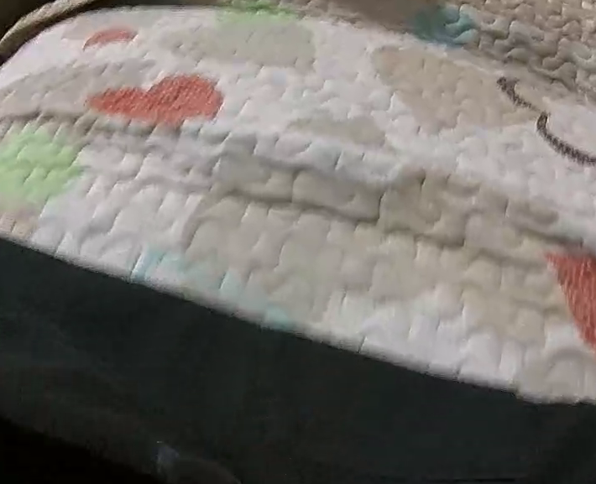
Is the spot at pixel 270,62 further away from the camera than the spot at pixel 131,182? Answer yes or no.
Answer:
yes
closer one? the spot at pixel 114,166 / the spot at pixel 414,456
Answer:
the spot at pixel 414,456
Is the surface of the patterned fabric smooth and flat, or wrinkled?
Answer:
wrinkled
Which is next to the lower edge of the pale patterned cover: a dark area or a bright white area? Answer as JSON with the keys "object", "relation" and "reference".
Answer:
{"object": "dark area", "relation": "next to", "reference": "lower edge of the pale patterned cover"}
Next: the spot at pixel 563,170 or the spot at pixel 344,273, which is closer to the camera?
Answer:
the spot at pixel 344,273
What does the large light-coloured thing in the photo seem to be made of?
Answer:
It seems to be made of quilted fabric.
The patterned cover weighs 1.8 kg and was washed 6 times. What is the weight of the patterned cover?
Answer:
1.8 kg
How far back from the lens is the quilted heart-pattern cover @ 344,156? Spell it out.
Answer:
twenty-nine centimetres
